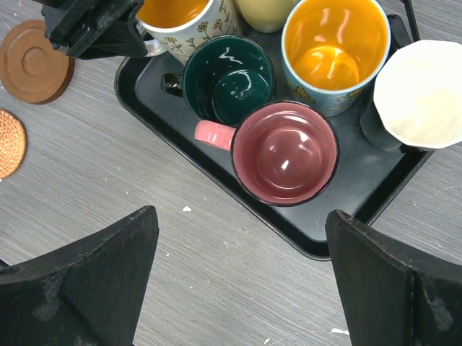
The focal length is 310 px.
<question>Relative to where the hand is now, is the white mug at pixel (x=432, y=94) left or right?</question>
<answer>Right.</answer>
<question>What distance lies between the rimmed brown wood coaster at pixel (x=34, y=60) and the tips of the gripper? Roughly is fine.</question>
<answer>~43 centimeters.</answer>
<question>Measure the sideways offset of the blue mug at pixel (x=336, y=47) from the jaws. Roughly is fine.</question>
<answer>Right by 10 centimeters.</answer>
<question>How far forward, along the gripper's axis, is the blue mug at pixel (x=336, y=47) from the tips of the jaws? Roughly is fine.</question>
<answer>~25 centimeters.</answer>
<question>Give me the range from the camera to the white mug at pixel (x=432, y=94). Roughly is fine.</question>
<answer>~25 centimeters.</answer>
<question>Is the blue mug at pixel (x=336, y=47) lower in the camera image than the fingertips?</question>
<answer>No.</answer>
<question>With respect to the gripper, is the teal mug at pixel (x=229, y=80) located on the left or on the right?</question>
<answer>Left.</answer>
